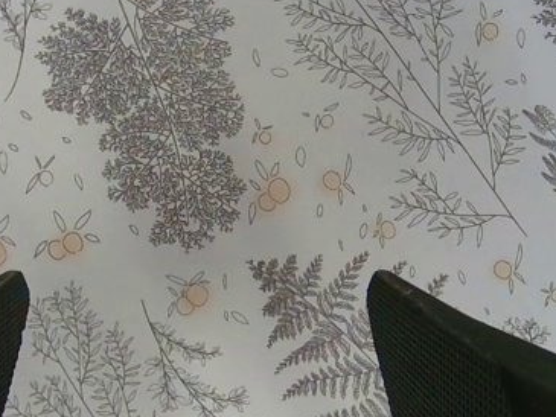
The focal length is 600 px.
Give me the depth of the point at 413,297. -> I'd say 12.7 cm.
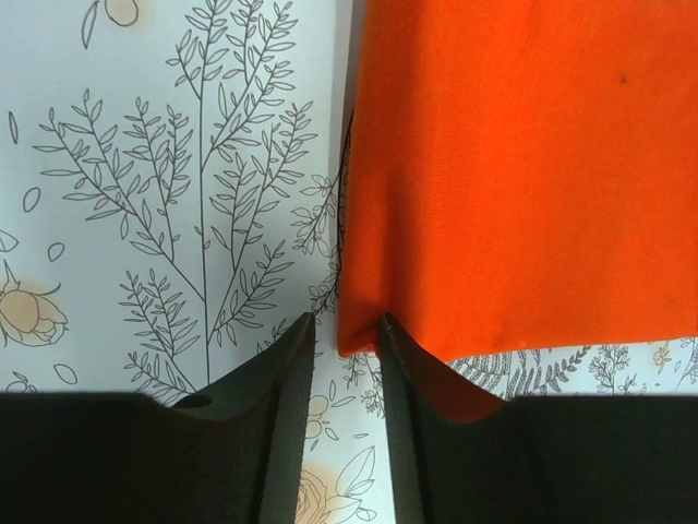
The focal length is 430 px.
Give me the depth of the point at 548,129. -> I'd say 14.9 cm.
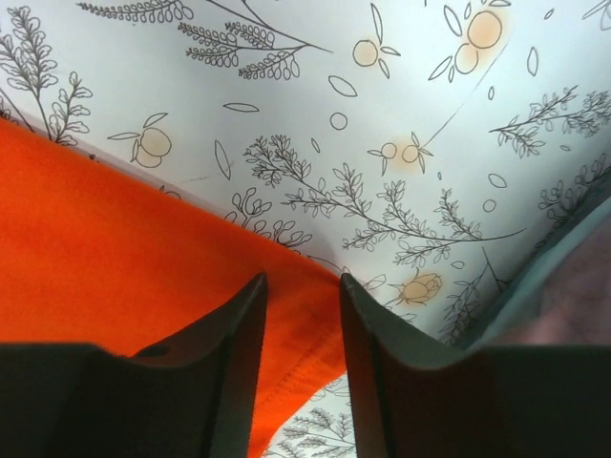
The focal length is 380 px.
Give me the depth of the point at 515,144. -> I'd say 14.9 cm.
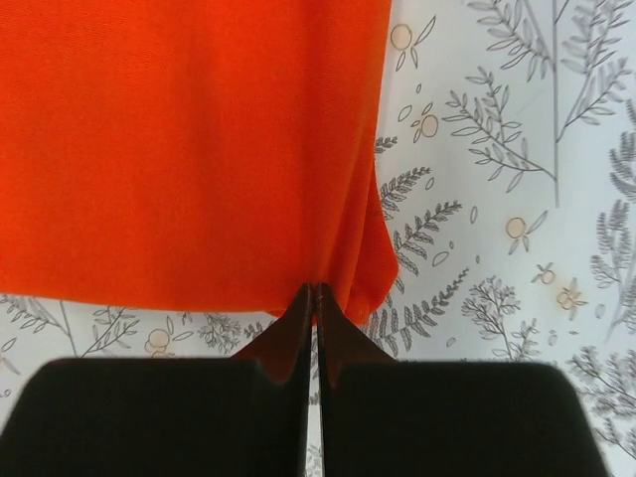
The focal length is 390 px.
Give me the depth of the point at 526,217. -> I'd say 16.0 cm.
